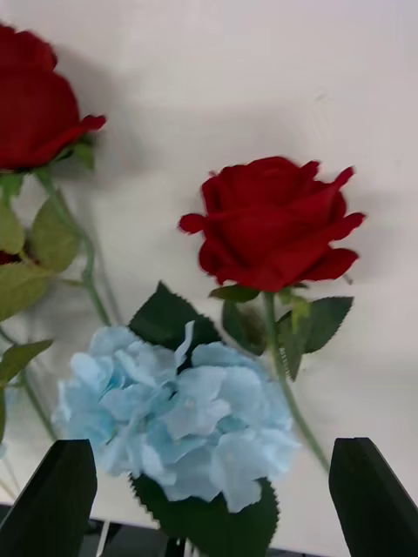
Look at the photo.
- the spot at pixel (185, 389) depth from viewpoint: 21 centimeters
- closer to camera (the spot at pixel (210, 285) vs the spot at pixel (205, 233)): the spot at pixel (205, 233)
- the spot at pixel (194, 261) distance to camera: 23 centimeters
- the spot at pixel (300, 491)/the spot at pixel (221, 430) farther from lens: the spot at pixel (300, 491)
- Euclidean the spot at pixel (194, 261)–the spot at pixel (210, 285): 2 centimeters
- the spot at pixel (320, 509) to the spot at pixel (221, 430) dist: 17 centimeters
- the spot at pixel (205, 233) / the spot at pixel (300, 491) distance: 25 centimeters
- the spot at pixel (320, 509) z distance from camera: 29 centimeters
